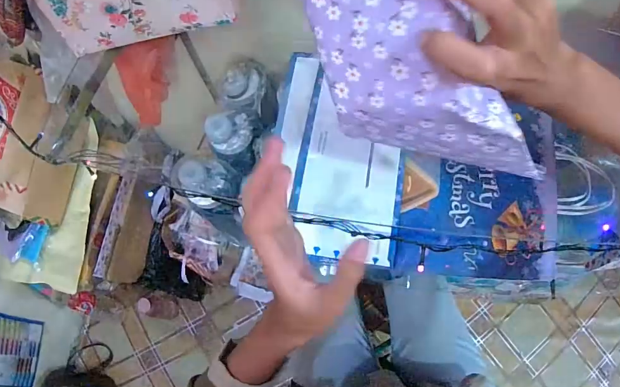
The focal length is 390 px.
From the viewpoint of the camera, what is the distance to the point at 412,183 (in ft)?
1.473

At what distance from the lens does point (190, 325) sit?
116.5 centimetres

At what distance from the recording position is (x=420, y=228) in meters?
0.429

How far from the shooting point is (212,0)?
1.103ft

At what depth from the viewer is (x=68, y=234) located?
737 millimetres

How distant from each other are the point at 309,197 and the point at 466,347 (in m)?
0.396

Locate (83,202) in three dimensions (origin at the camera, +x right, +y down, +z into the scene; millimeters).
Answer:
(-496, 39, 753)

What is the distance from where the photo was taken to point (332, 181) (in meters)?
0.440

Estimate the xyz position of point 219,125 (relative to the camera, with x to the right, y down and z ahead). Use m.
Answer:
(-0.121, -0.087, 0.502)

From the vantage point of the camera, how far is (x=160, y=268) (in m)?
0.994

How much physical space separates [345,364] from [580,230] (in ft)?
1.334

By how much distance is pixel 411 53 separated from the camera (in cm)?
18.0

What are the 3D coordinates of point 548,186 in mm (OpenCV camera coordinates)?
(301, 2, 431)

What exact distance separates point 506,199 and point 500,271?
3.50 inches

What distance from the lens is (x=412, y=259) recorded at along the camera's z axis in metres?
0.425
